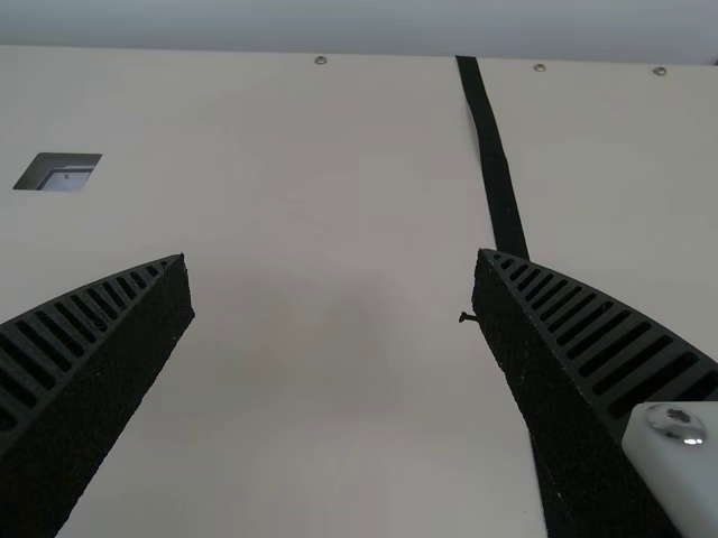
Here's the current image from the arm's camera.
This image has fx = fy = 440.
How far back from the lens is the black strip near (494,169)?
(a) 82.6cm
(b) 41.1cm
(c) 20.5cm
(b) 41.1cm
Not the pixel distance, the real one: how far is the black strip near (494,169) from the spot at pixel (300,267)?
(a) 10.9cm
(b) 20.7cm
(b) 20.7cm
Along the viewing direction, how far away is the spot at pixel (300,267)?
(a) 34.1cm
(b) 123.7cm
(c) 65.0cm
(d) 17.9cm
(a) 34.1cm
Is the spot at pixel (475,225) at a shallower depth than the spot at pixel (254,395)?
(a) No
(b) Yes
(a) No
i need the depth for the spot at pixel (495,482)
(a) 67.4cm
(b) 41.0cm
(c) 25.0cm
(c) 25.0cm
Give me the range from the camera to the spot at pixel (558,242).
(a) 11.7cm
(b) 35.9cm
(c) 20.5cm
(b) 35.9cm
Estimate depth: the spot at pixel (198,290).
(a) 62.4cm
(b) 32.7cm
(b) 32.7cm
